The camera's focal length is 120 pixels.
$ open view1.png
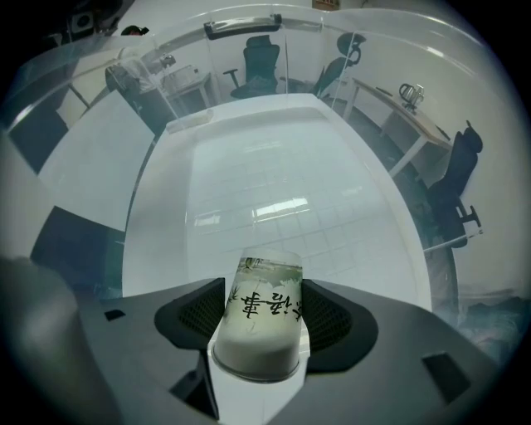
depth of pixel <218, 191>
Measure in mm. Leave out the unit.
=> 376
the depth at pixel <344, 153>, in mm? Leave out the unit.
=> 397
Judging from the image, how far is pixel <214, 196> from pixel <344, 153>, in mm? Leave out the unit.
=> 486
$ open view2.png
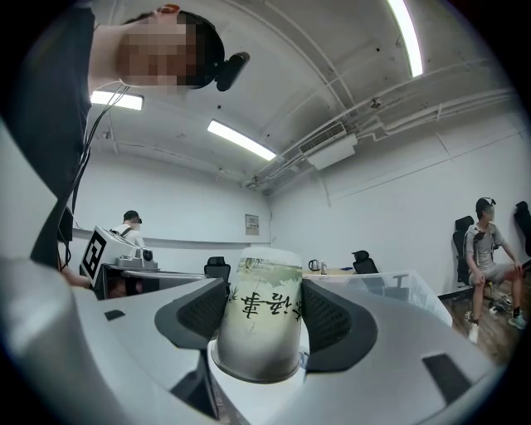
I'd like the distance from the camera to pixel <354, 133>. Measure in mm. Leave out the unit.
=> 1583
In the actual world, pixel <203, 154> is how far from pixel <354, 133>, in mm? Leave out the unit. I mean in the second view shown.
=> 2870
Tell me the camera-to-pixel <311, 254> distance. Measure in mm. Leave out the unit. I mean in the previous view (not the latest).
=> 296
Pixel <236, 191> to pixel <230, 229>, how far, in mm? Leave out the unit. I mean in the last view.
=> 1033
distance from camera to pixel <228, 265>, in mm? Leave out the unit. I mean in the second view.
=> 2101
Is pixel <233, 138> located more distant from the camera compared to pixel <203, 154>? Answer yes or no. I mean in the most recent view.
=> No
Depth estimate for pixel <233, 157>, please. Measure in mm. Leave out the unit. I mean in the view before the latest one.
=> 421
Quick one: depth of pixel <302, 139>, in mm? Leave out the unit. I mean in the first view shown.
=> 431
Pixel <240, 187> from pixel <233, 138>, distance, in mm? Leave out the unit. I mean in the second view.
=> 1700
